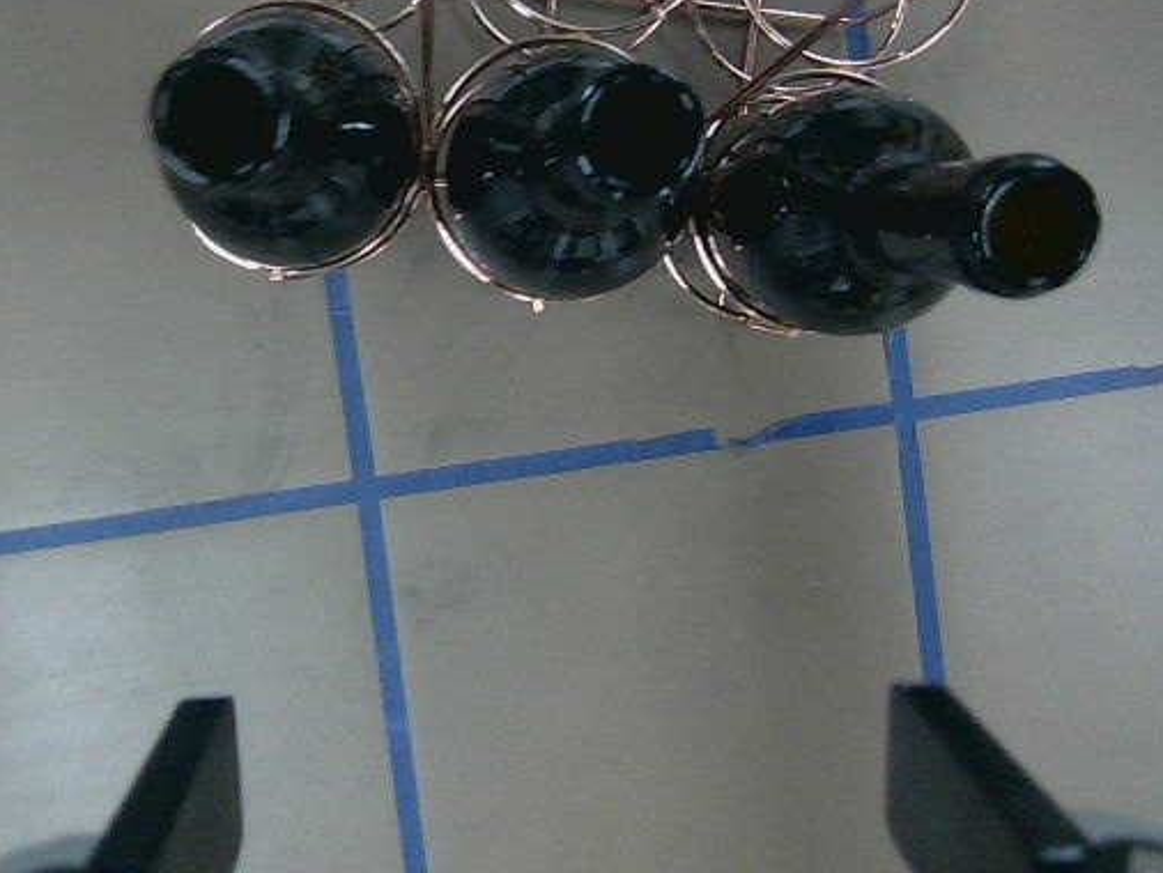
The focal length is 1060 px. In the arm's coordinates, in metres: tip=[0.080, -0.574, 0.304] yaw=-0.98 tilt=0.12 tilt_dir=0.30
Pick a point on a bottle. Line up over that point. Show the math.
Bottle: pixel (846, 207)
Going straight down, the gripper lands at: (484, 472)
Gap right in the image ~ 0.090 m
Gap up in the image ~ 0.089 m
Image right, in the arm's axes = (cos(yaw), sin(yaw)) = (cos(-0.98), sin(-0.98)) = (0.557, -0.830)
Image up, in the arm's axes = (-sin(yaw), cos(yaw)) = (0.830, 0.557)
Move = gap right * image right + gap up * image up = 0.090 * (0.557, -0.830) + 0.089 * (0.830, 0.557) = (0.124, -0.025) m
Target = tip + move = (0.080, -0.574) + (0.124, -0.025) = (0.204, -0.599) m
Length of the move = sqrt(0.124**2 + (-0.025)**2) = 0.126 m
Lined up before moving (within 0.02 m)? 0.126 >= 0.02, so no
